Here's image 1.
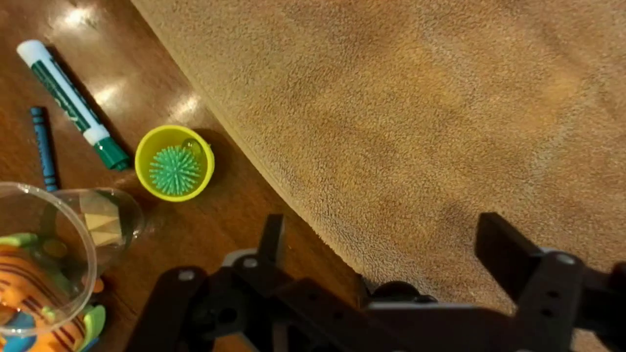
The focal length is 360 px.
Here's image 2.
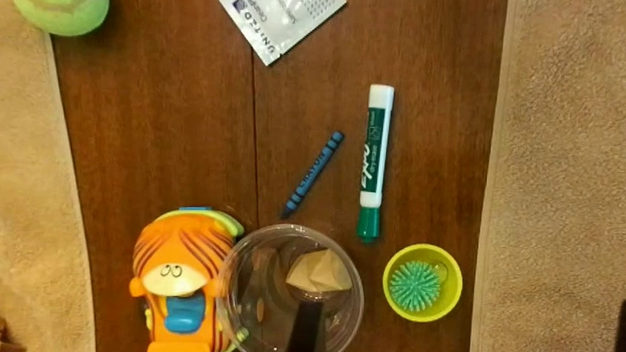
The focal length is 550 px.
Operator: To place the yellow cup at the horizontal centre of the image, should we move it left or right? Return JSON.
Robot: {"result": "left"}
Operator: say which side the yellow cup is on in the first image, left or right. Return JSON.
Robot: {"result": "left"}
